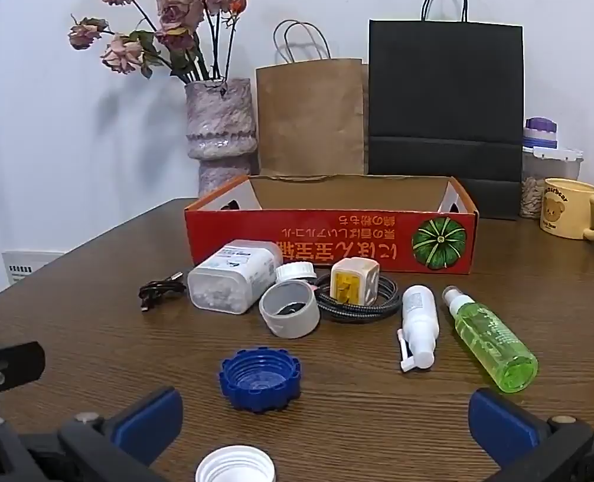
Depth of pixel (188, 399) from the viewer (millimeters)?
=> Approx. 289 millimeters.
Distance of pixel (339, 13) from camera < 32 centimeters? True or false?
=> False.
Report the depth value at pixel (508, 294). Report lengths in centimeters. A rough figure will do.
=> Approx. 42 centimeters.
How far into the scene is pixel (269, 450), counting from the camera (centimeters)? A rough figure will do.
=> Approx. 24 centimeters.
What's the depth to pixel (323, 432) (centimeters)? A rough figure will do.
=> Approx. 25 centimeters.
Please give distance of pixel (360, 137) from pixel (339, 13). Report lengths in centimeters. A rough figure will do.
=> Approx. 26 centimeters.
